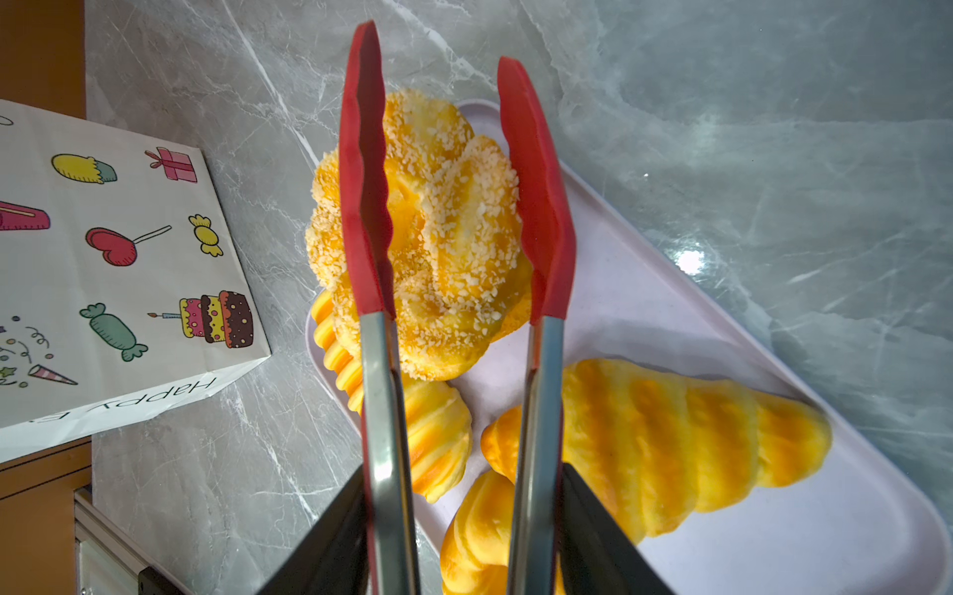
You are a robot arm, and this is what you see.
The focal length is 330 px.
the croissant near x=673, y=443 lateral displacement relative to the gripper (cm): right 8.5
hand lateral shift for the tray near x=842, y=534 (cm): right 16.7
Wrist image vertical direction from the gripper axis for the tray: down
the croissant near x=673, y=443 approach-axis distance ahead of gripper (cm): 3.5
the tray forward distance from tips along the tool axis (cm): 2.7
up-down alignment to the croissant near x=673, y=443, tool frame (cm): down 2.6
